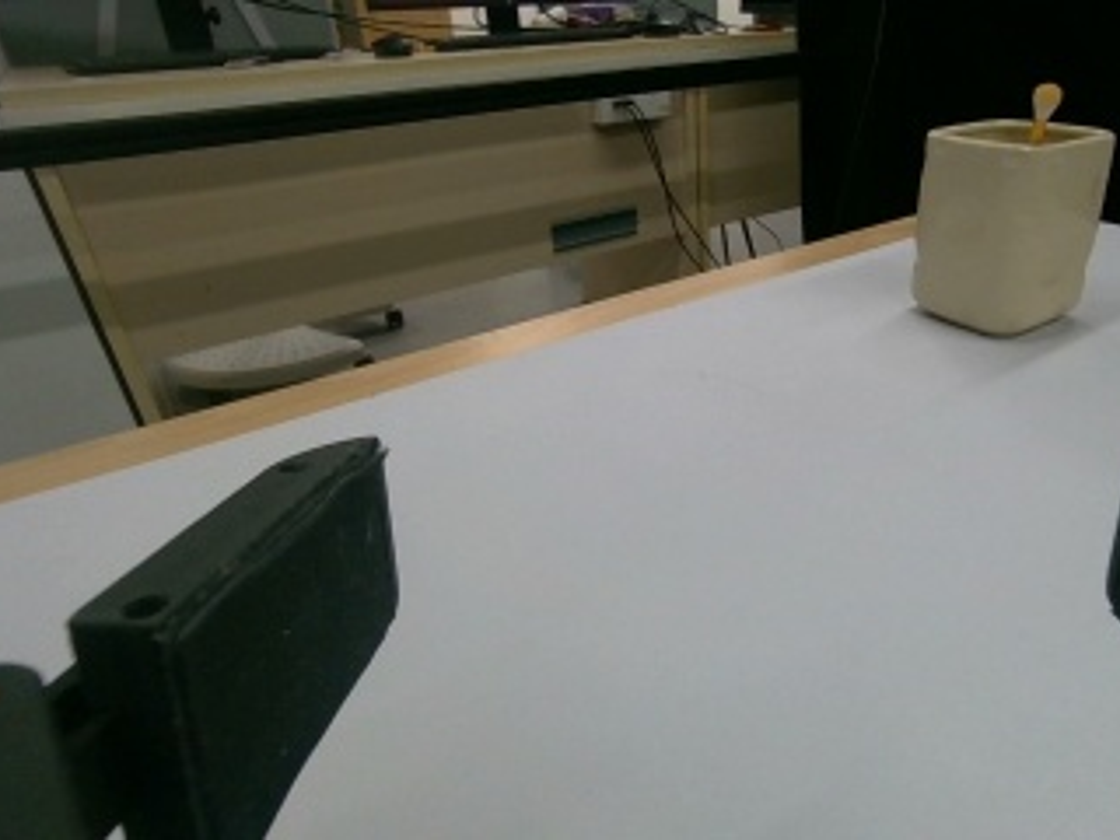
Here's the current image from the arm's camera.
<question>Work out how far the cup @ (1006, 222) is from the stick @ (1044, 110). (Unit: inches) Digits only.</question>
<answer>2.3</answer>
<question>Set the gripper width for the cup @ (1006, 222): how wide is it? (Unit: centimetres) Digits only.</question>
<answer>10.0</answer>
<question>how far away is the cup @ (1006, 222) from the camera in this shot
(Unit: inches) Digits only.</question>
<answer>16.0</answer>
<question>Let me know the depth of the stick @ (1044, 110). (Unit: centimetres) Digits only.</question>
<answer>37.2</answer>
